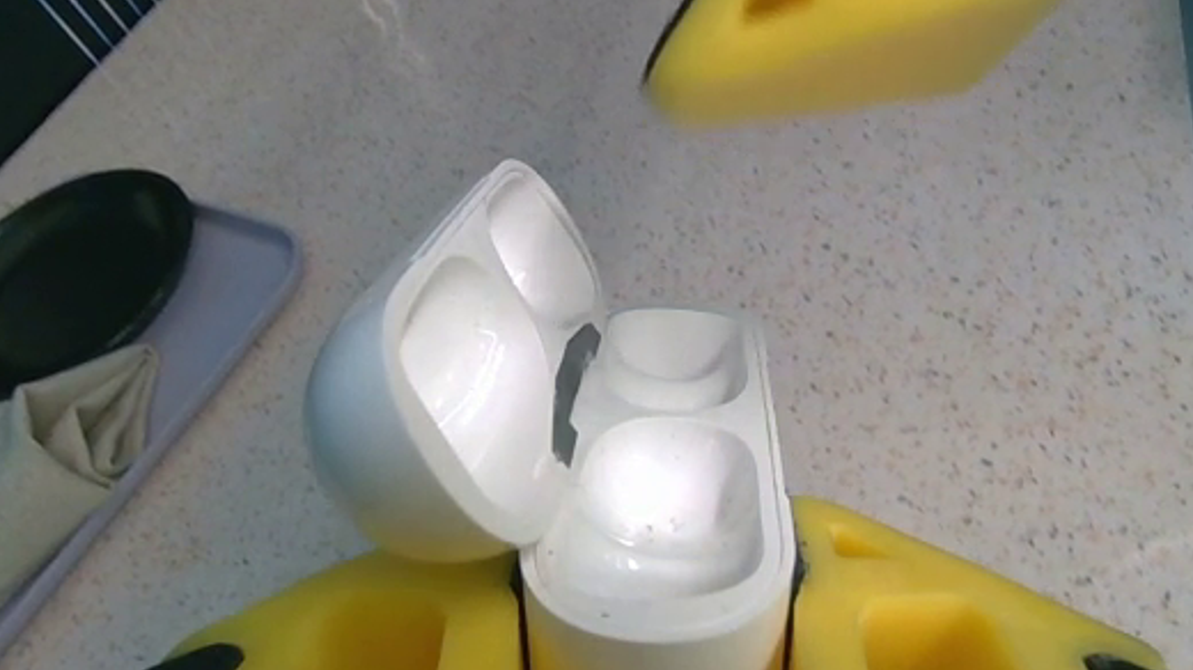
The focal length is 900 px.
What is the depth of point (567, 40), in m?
0.54
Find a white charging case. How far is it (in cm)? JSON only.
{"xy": [487, 414], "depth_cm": 6.8}
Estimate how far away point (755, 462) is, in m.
0.08
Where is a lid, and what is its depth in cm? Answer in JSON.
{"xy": [446, 379], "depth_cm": 6.6}
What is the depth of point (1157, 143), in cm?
39.6
